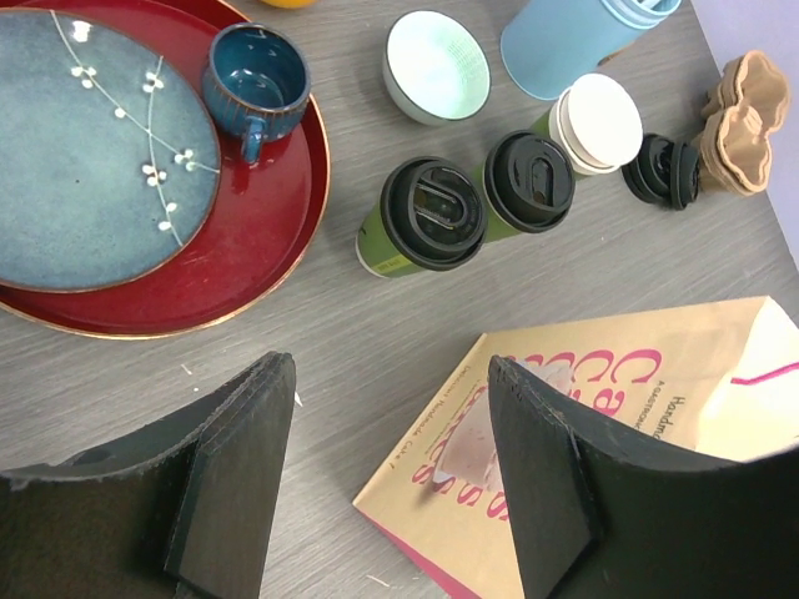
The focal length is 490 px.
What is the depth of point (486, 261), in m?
0.521
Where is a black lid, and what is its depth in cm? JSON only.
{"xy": [528, 169], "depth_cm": 40.4}
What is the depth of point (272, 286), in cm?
39.6
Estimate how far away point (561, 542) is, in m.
0.085
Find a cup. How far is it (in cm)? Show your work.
Location: (256, 80)
Edge pixels: (213, 116), (299, 50)
Size in the image = √((299 - 213)² + (116 - 50)²) = 108 px
Actual size ≈ 8.9 cm
Depth = focal length · actual size / size in the image = 490 · 8.9 / 108 = 40.4 cm
